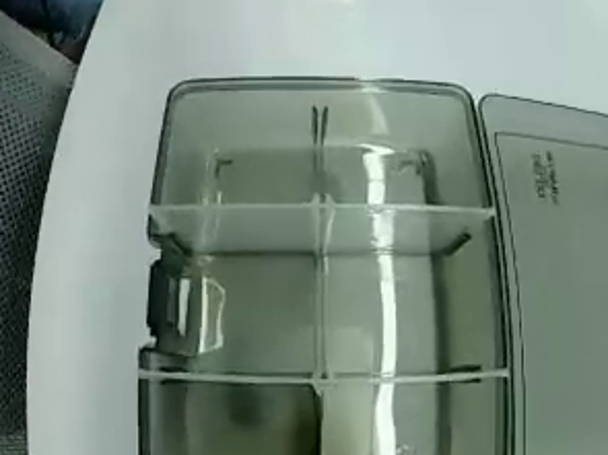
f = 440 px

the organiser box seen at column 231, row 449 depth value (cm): 15.5
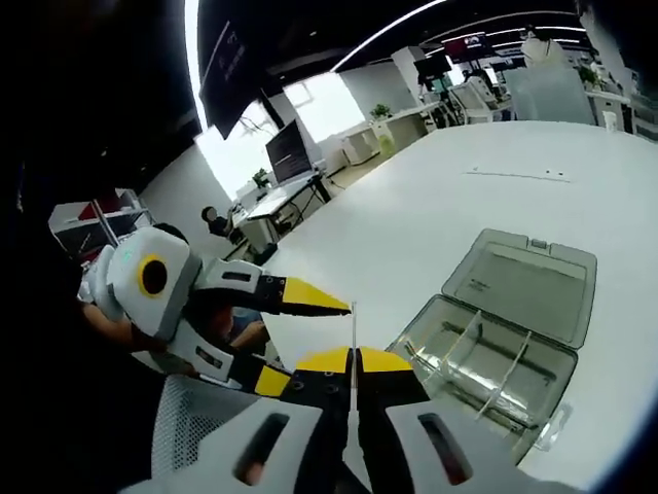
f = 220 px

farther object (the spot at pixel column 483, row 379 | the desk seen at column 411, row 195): desk seen at column 411, row 195
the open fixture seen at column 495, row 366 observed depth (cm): 14.9
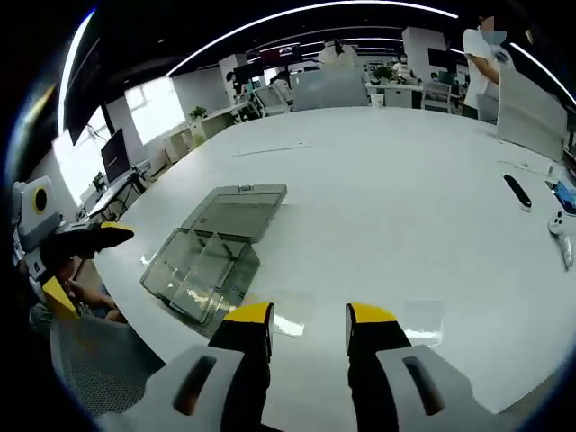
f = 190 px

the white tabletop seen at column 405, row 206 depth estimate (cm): 26.8
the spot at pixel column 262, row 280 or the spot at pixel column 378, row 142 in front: spot at pixel column 262, row 280
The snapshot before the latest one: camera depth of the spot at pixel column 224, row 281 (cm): 14.8
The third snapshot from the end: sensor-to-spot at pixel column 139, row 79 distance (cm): 21.5
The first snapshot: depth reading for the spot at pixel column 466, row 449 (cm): 13.9
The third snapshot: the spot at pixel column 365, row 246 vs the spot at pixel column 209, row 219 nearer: spot at pixel column 365, row 246
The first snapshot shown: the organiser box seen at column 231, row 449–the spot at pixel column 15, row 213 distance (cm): 16.9
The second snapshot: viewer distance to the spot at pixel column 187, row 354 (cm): 11.3
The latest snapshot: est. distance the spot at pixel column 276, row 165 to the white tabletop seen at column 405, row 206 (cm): 32.4
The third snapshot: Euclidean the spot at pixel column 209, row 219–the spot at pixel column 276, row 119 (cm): 87.1
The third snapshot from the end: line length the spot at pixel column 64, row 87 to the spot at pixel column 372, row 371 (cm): 22.6
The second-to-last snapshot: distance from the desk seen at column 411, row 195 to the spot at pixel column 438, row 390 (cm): 45.7
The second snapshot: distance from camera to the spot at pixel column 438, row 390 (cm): 16.4
